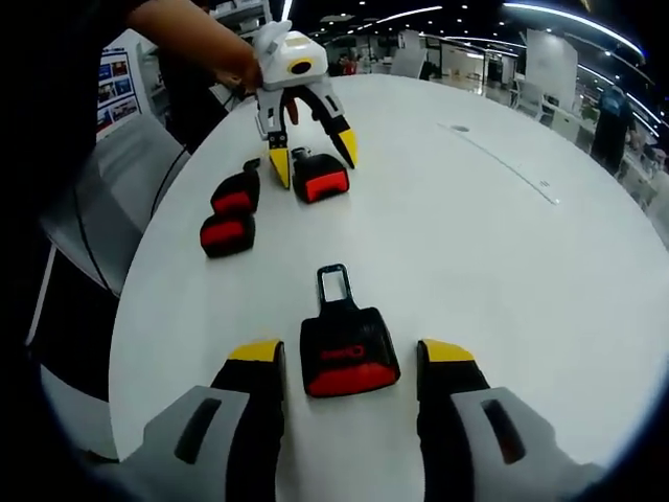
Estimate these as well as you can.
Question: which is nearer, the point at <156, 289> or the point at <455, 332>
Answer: The point at <455, 332>, by the look of it.

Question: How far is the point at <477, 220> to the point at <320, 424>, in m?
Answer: Somewhere around 0.223 metres.

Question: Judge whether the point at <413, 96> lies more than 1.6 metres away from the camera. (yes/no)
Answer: No.

